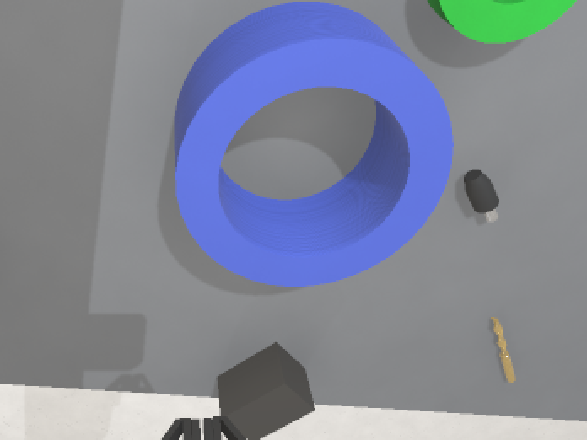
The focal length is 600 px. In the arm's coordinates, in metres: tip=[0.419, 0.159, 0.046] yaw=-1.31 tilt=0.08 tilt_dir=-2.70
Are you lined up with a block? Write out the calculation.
Block: at (265, 393)
Where the gripper would land: (188, 185)
Gap right in the image ≈ 0.039 m
Gap up in the image ≈ -0.146 m
Image right, in the arm's axes = (cos(yaw), sin(yaw)) = (cos(-1.31), sin(-1.31)) = (0.258, -0.966)
Image up, in the arm's axes = (-sin(yaw), cos(yaw)) = (0.966, 0.258)
Move = gap right · image right + gap up · image up = 0.039 · (0.258, -0.966) + (-0.146) · (0.966, 0.258) = (-0.131, -0.075) m
New position = tip + move = (0.419, 0.159) + (-0.131, -0.075) = (0.288, 0.084) m
Distance to move = √((-0.131)² + (-0.075)²) = 0.151 m
Lined up (within 0.02 m)? 0.151 ≥ 0.02, so no
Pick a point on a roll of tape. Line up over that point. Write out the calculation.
Roll of tape: at (333, 214)
Where the gripper would land: (188, 185)
Gap right in the image ≈ 0.067 m
Gap up in the image ≈ -0.035 m
Image right, in the arm's axes = (cos(yaw), sin(yaw)) = (cos(-1.31), sin(-1.31)) = (0.258, -0.966)
Image up, in the arm's axes = (-sin(yaw), cos(yaw)) = (0.966, 0.258)
Move = gap right · image right + gap up · image up = 0.067 · (0.258, -0.966) + (-0.035) · (0.966, 0.258) = (-0.017, -0.074) m
New position = tip + move = (0.419, 0.159) + (-0.017, -0.074) = (0.402, 0.085) m
Distance to move = √((-0.017)² + (-0.074)²) = 0.076 m
Lined up already (within 0.02 m)? 0.076 ≥ 0.02, so no
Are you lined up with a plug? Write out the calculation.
Plug: at (481, 194)
Where the gripper would land: (188, 185)
Gap right in the image ≈ 0.141 m
Gap up in the image ≈ -0.034 m
Image right, in the arm's axes = (cos(yaw), sin(yaw)) = (cos(-1.31), sin(-1.31)) = (0.258, -0.966)
Image up, in the arm's axes = (-sin(yaw), cos(yaw)) = (0.966, 0.258)
Move = gap right · image right + gap up · image up = 0.141 · (0.258, -0.966) + (-0.034) · (0.966, 0.258) = (0.004, -0.145) m
New position = tip + move = (0.419, 0.159) + (0.004, -0.145) = (0.423, 0.014) m
Distance to move = √(0.004² + (-0.145)²) = 0.145 m
Lined up (within 0.02 m)? 0.145 ≥ 0.02, so no
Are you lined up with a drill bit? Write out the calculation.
Drill bit: at (503, 351)
Where the gripper would land: (188, 185)
Gap right in the image ≈ 0.191 m
Gap up in the image ≈ -0.152 m
Image right, in the arm's axes = (cos(yaw), sin(yaw)) = (cos(-1.31), sin(-1.31)) = (0.258, -0.966)
Image up, in the arm's axes = (-sin(yaw), cos(yaw)) = (0.966, 0.258)
Move = gap right · image right + gap up · image up = 0.191 · (0.258, -0.966) + (-0.152) · (0.966, 0.258) = (-0.098, -0.224) m
New position = tip + move = (0.419, 0.159) + (-0.098, -0.224) = (0.321, -0.065) m
Distance to move = √((-0.098)² + (-0.224)²) = 0.244 m
Lined up (within 0.02 m)? 0.244 ≥ 0.02, so no
